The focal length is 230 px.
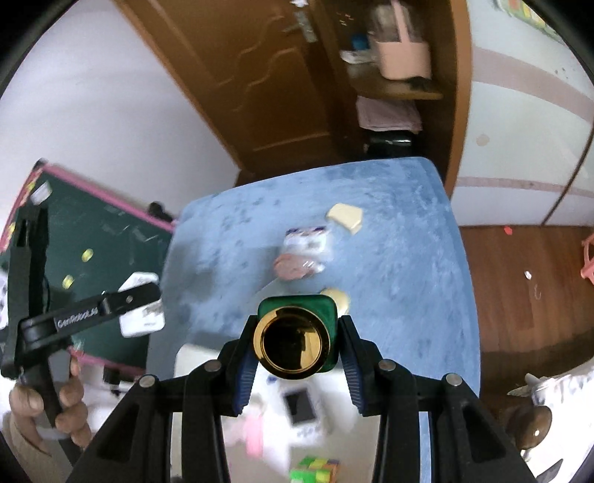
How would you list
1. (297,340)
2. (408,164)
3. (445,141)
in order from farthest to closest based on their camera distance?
(445,141), (408,164), (297,340)

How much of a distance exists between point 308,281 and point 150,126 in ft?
3.594

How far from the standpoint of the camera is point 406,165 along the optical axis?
42.2cm

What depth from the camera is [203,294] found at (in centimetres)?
43.9

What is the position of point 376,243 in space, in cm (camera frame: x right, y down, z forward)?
(13.2, 0.2, 36.5)

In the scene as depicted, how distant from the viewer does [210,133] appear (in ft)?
4.306

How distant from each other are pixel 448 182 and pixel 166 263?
0.962 metres

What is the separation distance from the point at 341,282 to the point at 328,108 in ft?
3.793

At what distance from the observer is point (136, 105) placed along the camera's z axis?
753 mm

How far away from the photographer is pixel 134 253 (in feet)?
1.923

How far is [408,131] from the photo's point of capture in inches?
32.37

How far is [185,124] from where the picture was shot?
1.091 meters

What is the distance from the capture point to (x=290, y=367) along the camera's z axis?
7.9 cm

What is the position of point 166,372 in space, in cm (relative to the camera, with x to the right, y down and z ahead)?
(-28.4, 27.4, 37.7)

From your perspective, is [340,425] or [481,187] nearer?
[340,425]

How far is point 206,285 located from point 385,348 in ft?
1.185

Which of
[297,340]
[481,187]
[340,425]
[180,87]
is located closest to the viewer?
[297,340]

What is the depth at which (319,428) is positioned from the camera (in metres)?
0.231

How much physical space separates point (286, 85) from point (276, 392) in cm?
131.5

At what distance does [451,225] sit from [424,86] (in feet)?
1.688

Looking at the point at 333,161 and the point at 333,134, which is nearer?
the point at 333,134

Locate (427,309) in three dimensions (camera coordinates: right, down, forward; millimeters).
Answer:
(190, 96, 284)

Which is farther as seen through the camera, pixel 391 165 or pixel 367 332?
pixel 391 165
